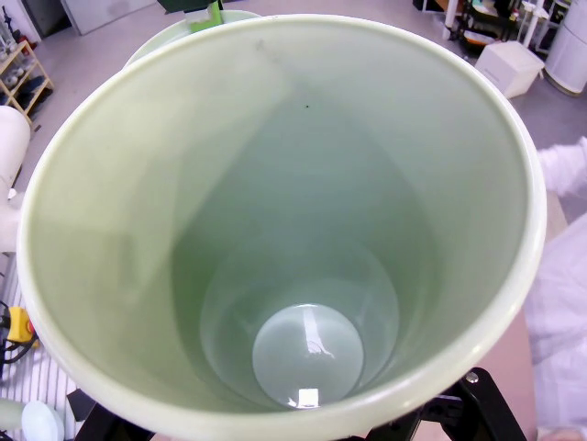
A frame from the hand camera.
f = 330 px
1. Next: depth of the spot at (540, 28) minus depth of the spot at (12, 292). (Unit: metres)
Subtracting the depth of the spot at (12, 292) from that of the spot at (540, 28) gives 1.23 metres.
2. What's the camera depth reading for the spot at (558, 63), in metres?
The distance between the camera and the spot at (558, 63) comes out to 1.75 metres.
3. What is the depth separation between the spot at (72, 401) and the spot at (152, 31), the farther of the two, in metres?
In this image, the spot at (152, 31) is behind the spot at (72, 401) by roughly 2.04 metres.
4. dist the spot at (152, 31) to the spot at (429, 19), in metres?
A straight line from the spot at (152, 31) to the spot at (429, 19) would be 2.49 metres long.
5. Under 1 metre from the camera, the spot at (328, 12)? (yes/no)
no
